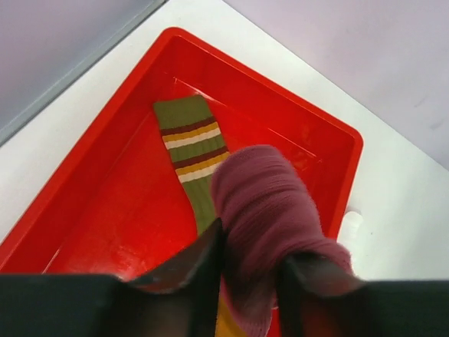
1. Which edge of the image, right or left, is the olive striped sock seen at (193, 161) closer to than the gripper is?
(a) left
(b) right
(a) left
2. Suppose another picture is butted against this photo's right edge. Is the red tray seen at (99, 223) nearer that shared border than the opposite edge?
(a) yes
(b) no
(b) no
